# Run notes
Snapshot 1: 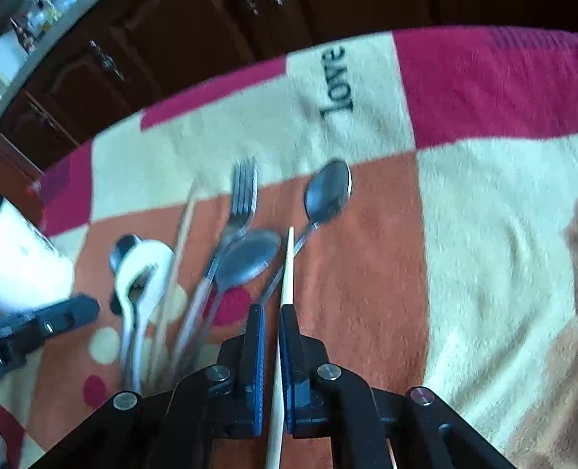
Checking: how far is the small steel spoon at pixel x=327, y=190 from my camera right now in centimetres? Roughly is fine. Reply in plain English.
Roughly 19 cm from the viewpoint.
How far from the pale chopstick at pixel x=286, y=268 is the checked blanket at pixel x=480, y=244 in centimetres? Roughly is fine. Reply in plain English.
I'd say 11 cm.
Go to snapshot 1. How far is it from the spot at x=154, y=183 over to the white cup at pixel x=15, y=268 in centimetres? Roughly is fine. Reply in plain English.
approx 16 cm
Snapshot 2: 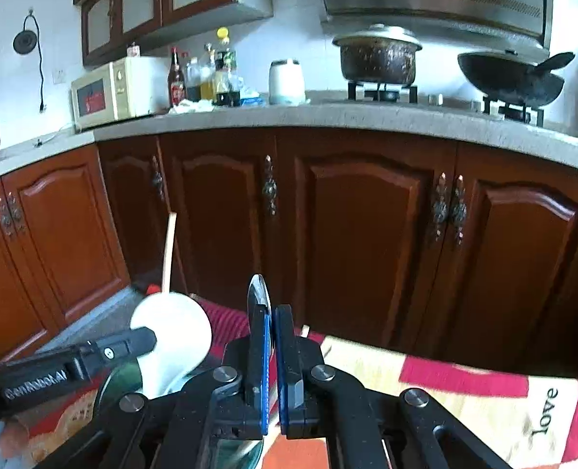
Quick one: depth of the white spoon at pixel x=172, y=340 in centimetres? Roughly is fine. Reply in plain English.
It's 18 cm away.
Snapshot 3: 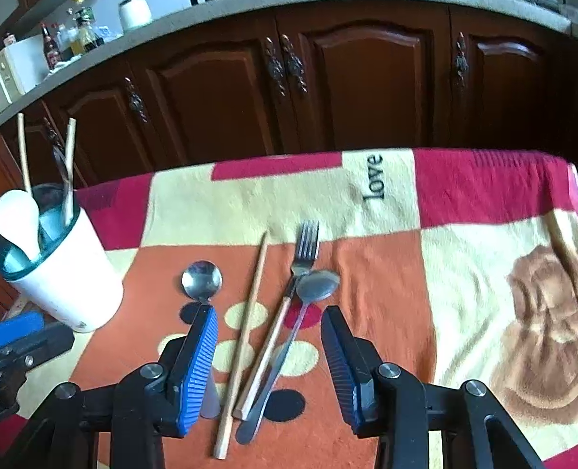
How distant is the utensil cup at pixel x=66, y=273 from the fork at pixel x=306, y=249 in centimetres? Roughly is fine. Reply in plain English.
They're about 24 cm apart.
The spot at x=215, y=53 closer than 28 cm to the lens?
nope
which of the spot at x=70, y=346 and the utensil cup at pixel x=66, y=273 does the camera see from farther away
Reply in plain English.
My answer is the utensil cup at pixel x=66, y=273.
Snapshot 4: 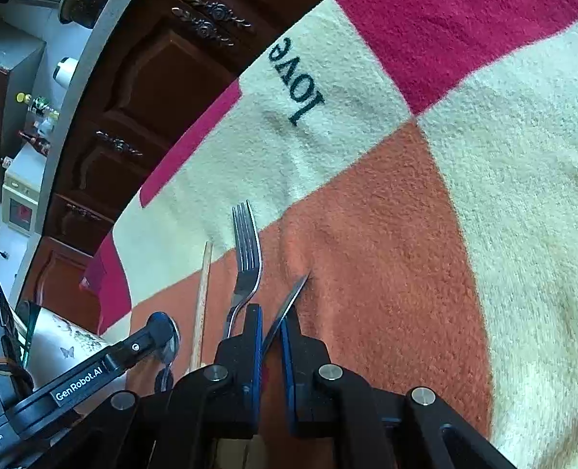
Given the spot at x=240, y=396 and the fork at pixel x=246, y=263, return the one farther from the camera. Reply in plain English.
Farther: the fork at pixel x=246, y=263
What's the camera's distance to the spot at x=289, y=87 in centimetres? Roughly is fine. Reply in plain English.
16 cm from the camera.
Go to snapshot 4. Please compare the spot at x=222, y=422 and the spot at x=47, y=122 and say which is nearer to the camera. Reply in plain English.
The spot at x=222, y=422.
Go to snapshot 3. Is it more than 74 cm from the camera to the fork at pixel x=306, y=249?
nope
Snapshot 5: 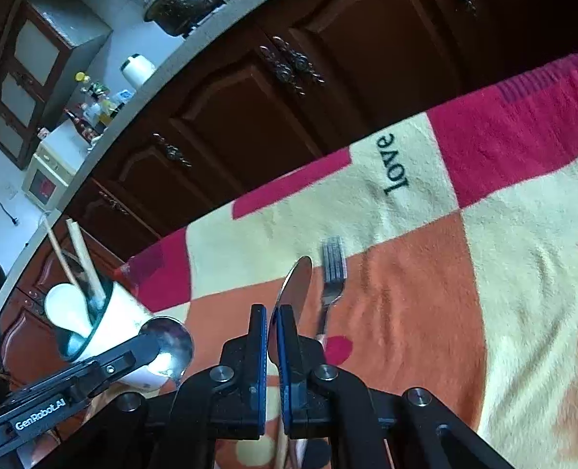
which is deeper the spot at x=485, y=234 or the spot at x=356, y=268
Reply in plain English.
That's the spot at x=356, y=268.
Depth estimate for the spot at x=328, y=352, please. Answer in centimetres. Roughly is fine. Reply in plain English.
Close to 22 cm.
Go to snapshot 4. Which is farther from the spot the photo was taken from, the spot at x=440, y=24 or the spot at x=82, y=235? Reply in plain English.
The spot at x=82, y=235 lies farther out.
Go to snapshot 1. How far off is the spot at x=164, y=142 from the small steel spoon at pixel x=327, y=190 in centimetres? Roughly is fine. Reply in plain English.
About 17 cm, straight-line.
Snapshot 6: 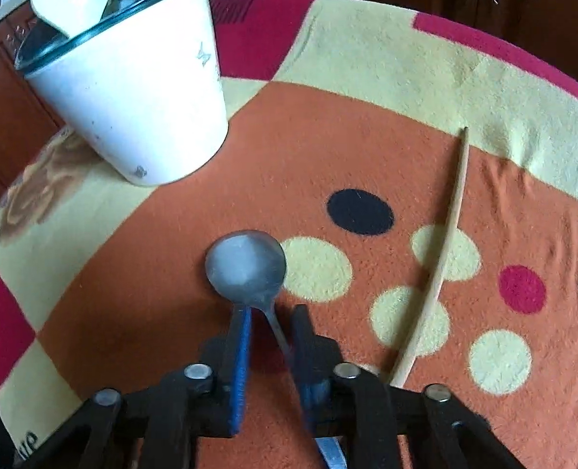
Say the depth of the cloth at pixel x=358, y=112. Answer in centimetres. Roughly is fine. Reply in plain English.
I'd estimate 19 cm.
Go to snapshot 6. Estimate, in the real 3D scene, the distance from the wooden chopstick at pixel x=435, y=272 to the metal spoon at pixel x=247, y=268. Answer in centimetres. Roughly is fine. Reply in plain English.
Around 9 cm.
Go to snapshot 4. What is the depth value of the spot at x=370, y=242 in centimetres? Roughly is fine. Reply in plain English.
Approximately 13 cm.
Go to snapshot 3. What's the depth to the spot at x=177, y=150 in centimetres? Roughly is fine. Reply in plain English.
It's roughly 81 cm from the lens.
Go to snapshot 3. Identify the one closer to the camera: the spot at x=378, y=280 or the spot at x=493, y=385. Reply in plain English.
That's the spot at x=493, y=385.
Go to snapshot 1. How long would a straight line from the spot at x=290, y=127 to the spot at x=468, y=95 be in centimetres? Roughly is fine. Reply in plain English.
Somewhere around 13 cm.
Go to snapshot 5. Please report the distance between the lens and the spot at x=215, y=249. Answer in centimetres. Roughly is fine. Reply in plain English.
Roughly 37 cm.
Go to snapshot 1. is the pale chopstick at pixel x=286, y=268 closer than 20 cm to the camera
yep
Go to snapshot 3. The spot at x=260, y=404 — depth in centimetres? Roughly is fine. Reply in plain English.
20 cm from the camera.
